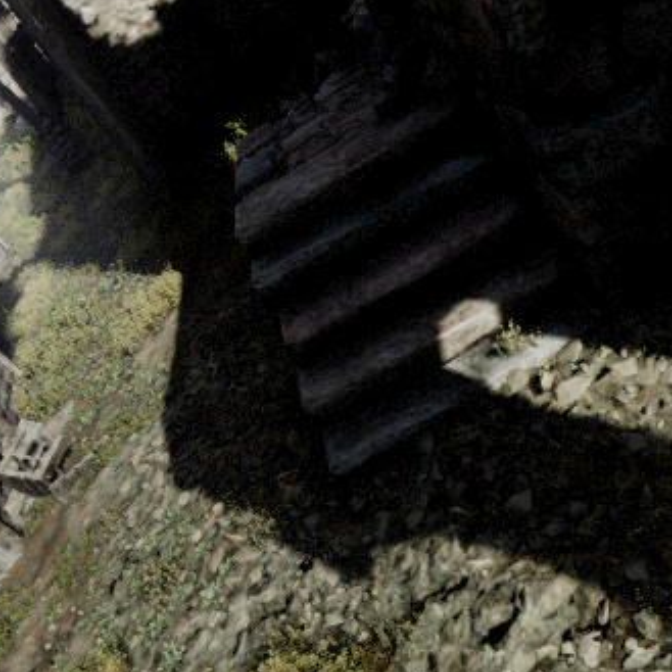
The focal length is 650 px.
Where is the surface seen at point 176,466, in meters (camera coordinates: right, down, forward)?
(-1.62, 1.40, 6.77)

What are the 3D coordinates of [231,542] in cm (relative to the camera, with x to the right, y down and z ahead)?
(-87, 177, 540)

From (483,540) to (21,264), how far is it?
15.9m

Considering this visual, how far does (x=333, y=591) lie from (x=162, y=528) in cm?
235

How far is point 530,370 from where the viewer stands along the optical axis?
484 centimetres

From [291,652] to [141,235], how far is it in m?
10.1

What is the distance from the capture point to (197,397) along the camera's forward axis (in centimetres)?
753

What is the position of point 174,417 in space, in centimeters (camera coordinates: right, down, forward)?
(-177, 97, 741)

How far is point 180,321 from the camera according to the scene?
918 cm

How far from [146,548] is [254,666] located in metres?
2.07

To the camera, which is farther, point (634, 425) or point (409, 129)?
point (409, 129)

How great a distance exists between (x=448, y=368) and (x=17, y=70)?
2106cm

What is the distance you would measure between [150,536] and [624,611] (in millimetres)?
4463

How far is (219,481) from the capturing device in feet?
20.2

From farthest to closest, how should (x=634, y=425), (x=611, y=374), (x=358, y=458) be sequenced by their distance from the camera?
(x=358, y=458) → (x=611, y=374) → (x=634, y=425)

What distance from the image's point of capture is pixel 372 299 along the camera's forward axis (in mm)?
5586

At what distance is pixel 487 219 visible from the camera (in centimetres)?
549

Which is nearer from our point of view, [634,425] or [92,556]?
[634,425]

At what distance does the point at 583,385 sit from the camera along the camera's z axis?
4424 mm

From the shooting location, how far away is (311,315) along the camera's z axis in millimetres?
5820

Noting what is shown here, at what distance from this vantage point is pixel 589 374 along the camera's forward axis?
14.7ft

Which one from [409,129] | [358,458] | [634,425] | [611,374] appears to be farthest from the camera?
[409,129]
